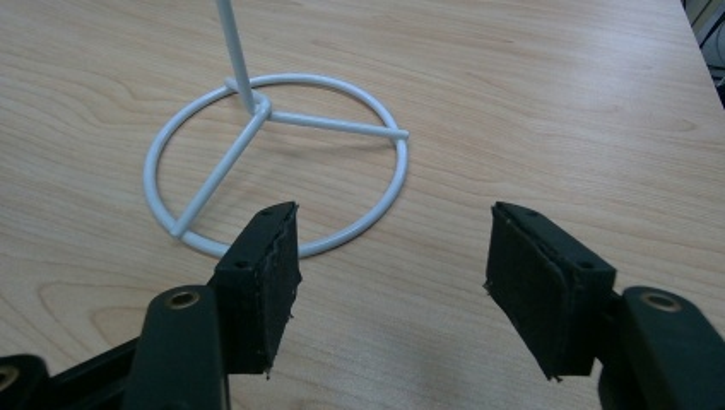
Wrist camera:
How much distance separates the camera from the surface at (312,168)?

19.1 cm.

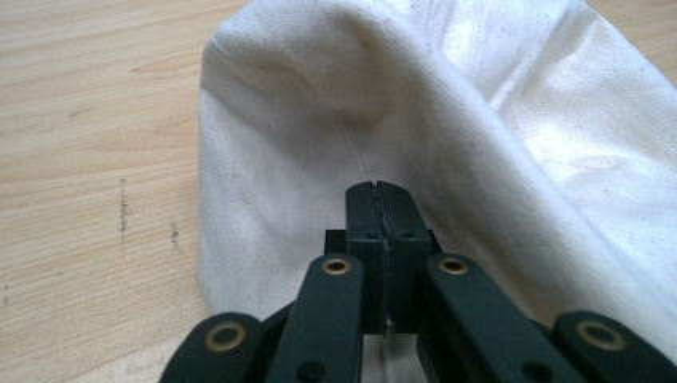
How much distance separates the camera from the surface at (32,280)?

13.5 cm.

